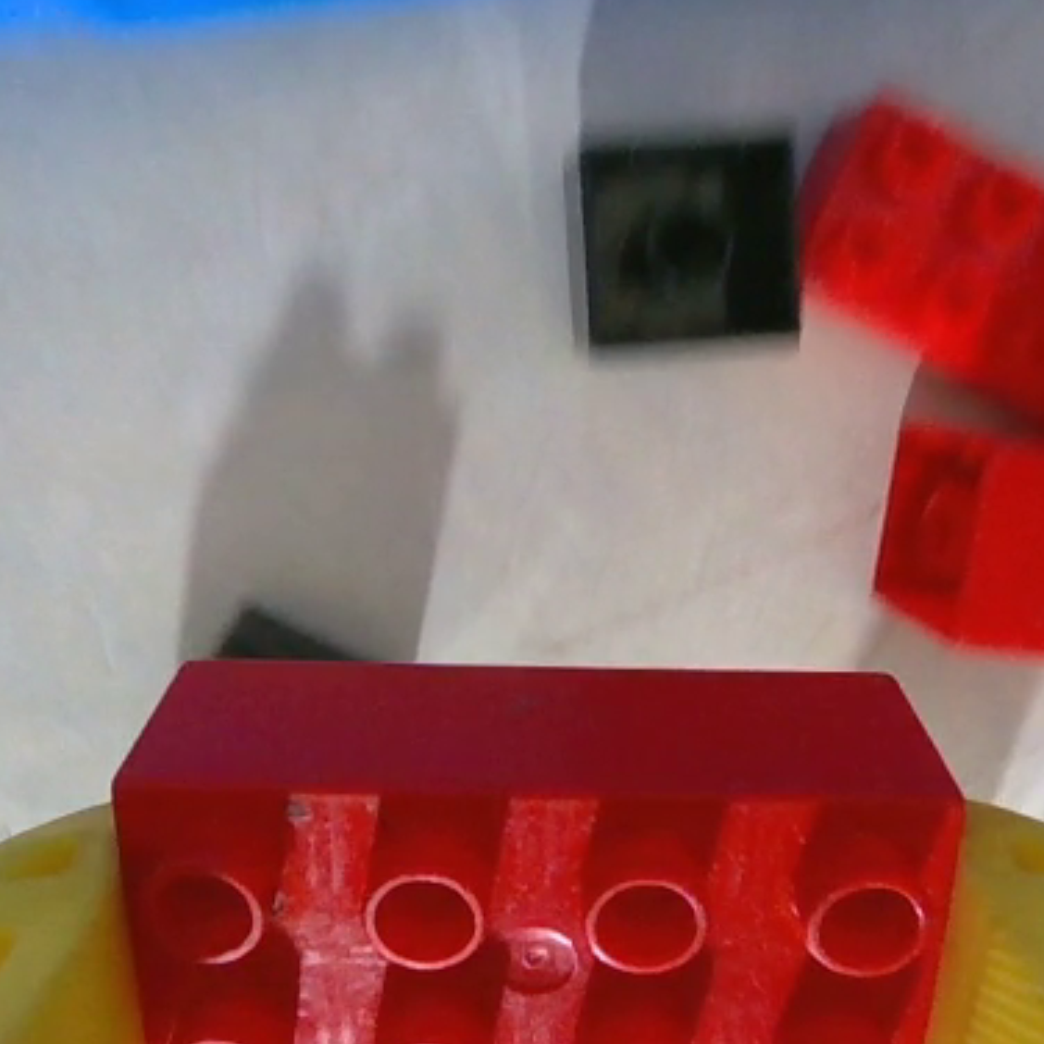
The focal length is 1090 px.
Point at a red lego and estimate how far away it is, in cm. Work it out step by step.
Location: (428, 892)
Endpoints: (126, 888), (948, 907)
Size in pixels = sqrt((948 - 126)^2 + (907 - 888)^2) = 822 px
Physical size ≈ 5.7 cm
Distance from the camera = focal length * physical size / size in pixels = 1090 * 5.7 / 822 = 7.6 cm
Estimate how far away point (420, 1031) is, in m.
0.081
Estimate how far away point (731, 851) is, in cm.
7.9
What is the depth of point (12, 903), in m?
0.074
